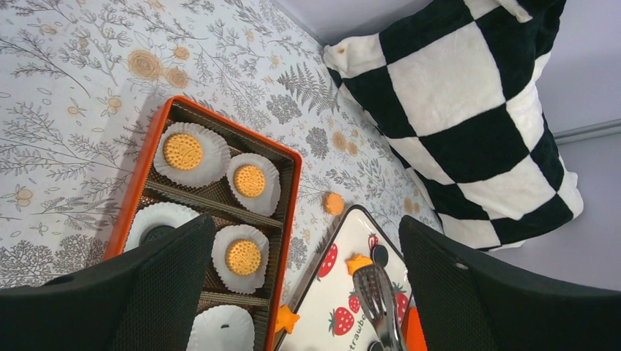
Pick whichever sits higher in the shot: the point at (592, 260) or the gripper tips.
In the shot, the gripper tips appear higher than the point at (592, 260).

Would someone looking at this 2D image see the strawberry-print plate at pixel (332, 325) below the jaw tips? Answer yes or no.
Yes.

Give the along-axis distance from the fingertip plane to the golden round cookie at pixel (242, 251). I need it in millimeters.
Around 116 mm forward.

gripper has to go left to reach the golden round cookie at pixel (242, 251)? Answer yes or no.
Yes.

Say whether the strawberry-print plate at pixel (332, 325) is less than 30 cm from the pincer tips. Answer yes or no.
No.

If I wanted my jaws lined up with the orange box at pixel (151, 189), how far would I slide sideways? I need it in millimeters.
171 mm to the left, roughly.

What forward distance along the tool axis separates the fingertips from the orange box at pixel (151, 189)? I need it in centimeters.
12.6 cm in the pointing direction.

